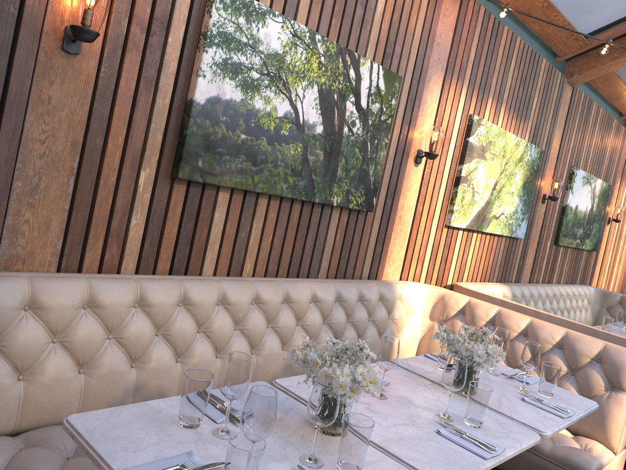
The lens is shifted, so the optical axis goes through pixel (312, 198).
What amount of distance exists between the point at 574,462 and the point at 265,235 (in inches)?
83.4

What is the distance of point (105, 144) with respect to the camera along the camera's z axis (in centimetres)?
249

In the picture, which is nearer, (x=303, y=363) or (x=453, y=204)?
(x=303, y=363)

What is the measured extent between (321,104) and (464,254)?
2524mm

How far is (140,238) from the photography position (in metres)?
2.68

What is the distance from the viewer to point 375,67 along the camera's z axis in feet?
11.9

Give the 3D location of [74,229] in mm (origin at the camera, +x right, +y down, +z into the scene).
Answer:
(-1072, 141, 2435)

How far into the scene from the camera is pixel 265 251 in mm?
3287

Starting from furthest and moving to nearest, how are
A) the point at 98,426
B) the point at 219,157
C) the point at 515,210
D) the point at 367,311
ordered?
the point at 515,210 > the point at 367,311 > the point at 219,157 > the point at 98,426

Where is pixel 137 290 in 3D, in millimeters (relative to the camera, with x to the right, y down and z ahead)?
(-817, 430, 2516)

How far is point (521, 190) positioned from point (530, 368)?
329 cm

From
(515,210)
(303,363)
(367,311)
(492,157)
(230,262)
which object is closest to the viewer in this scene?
(303,363)

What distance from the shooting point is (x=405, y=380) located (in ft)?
8.12

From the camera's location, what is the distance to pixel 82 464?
1.93 metres

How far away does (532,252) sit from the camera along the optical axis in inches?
250

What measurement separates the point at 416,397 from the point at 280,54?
1.91m

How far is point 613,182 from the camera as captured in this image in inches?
319

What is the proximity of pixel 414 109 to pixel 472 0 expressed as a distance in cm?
113

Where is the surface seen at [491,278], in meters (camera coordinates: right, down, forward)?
(1.86, 0.84, 5.64)

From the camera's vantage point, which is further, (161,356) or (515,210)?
(515,210)

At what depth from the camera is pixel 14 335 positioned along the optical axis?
2085mm

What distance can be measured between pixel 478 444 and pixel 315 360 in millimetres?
710

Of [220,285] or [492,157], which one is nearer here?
[220,285]
